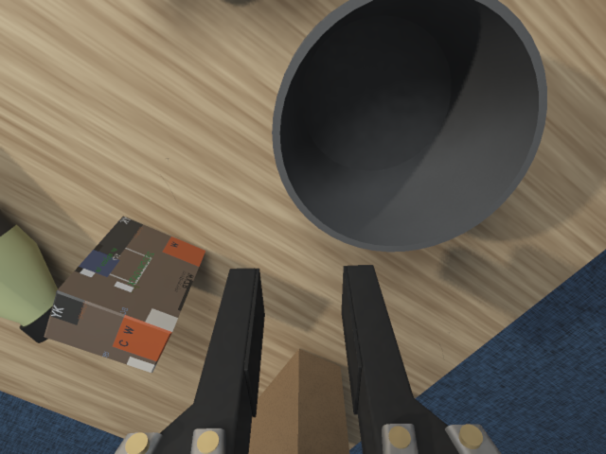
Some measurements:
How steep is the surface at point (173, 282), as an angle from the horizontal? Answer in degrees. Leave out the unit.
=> 90
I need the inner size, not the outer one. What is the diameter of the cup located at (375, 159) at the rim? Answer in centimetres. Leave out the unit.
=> 8.9
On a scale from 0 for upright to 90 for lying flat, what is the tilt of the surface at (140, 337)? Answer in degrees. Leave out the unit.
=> 90
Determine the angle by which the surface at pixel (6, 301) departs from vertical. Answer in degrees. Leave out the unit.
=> 60
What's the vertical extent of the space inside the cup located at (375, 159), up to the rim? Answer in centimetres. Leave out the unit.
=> 6.8
